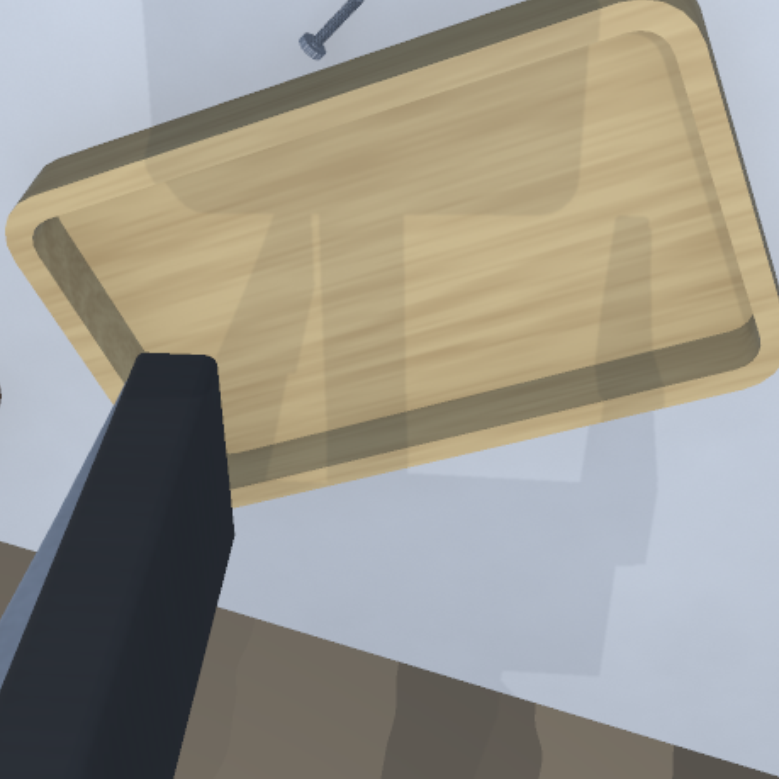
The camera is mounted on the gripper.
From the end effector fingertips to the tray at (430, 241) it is 24.6 cm.
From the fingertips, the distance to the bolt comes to 22.9 cm.
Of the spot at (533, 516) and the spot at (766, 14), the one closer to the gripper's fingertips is the spot at (766, 14).
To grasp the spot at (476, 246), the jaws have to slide left.
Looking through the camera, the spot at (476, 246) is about 35.1 cm away.
